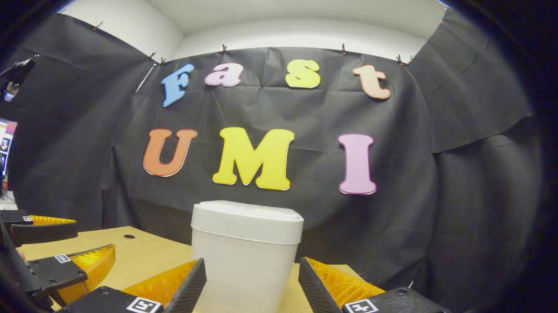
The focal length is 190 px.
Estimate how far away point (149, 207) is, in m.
0.880
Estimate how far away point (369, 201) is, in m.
0.698
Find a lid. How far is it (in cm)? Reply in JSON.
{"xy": [231, 219], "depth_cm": 29.2}
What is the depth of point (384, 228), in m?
0.665
